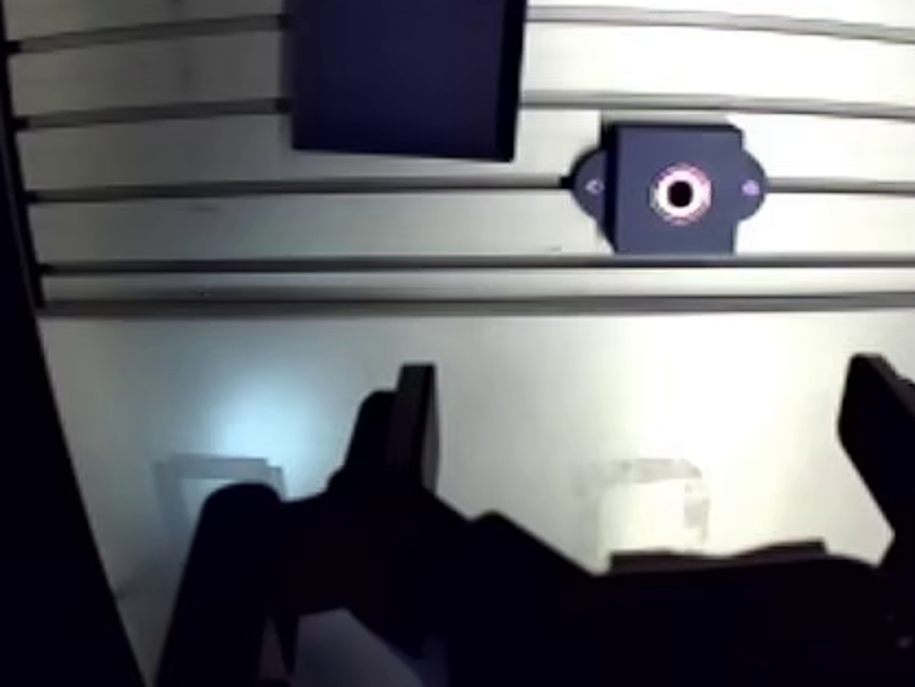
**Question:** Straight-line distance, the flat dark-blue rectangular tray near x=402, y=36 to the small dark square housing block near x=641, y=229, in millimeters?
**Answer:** Approx. 176 mm.

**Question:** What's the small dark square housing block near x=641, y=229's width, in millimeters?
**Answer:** Approx. 79 mm.

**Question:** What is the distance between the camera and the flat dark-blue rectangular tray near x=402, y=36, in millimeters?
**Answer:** Approx. 459 mm.

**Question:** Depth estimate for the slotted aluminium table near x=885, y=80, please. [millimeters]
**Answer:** Approx. 478 mm.

